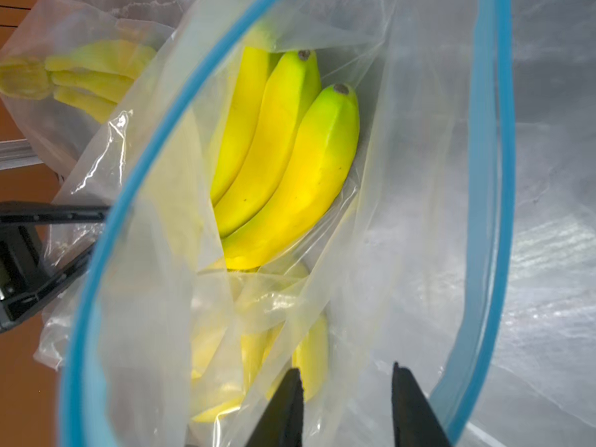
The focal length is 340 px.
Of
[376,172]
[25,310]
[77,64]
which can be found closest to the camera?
[376,172]

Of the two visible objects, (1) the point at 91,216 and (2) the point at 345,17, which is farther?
(1) the point at 91,216

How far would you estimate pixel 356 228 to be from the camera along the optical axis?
0.230m

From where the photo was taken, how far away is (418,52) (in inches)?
6.37

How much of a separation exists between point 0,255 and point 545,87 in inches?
11.84

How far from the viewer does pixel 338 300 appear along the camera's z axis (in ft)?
0.873

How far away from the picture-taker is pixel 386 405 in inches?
10.34

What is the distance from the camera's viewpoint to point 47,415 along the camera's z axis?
753mm

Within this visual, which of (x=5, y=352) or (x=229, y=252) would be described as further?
(x=5, y=352)

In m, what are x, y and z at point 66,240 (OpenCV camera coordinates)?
(-0.150, 0.009, 0.249)

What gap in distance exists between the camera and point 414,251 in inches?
7.90

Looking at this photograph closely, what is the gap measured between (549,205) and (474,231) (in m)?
0.038

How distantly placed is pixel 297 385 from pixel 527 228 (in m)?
0.129

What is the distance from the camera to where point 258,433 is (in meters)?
0.076

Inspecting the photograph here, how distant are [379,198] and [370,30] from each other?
9.2 cm

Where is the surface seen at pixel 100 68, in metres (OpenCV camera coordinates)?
(-0.189, -0.143, 0.351)

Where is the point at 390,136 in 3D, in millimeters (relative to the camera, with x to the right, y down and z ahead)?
(55, -48, 189)

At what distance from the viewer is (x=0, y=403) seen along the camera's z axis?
0.732 m

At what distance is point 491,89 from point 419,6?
0.178 feet

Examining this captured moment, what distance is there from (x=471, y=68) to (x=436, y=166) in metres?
0.049

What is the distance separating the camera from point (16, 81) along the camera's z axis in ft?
1.159

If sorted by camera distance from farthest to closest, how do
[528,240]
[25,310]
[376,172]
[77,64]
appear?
[77,64]
[25,310]
[376,172]
[528,240]
